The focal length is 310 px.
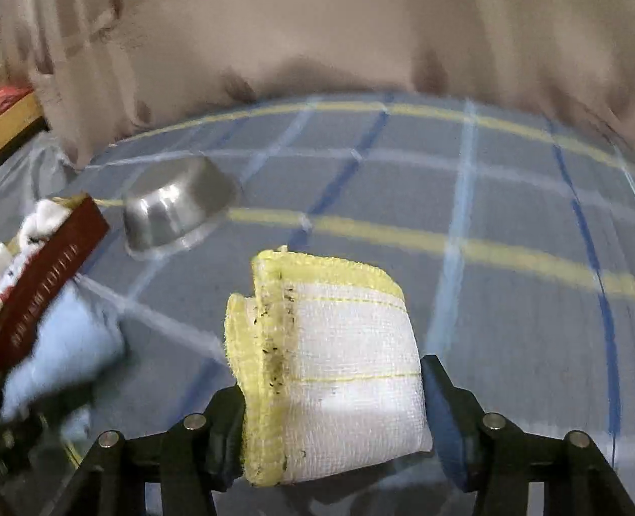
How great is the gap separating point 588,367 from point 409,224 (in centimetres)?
14.4

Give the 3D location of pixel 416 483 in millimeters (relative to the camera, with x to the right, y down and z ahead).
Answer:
(37, 86, 92)

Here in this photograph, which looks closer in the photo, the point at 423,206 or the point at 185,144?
the point at 423,206

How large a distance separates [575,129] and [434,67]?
0.199 meters

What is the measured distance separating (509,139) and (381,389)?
305 millimetres

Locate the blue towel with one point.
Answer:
(64, 347)

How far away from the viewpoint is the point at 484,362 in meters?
0.123

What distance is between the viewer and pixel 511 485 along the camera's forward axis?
0.043 m

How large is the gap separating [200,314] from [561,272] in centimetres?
22.3

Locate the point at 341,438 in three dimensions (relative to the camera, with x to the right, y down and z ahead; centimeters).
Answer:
(0.6, 5.1, 7.8)

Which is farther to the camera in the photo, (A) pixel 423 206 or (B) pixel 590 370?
(A) pixel 423 206

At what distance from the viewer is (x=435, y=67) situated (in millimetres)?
315

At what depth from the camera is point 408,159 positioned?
0.863ft

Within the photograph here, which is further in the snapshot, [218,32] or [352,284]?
[218,32]

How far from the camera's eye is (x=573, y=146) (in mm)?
250

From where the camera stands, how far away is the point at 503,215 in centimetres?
19.3

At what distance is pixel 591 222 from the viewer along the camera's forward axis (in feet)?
0.567

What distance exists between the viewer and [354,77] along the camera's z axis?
366 mm
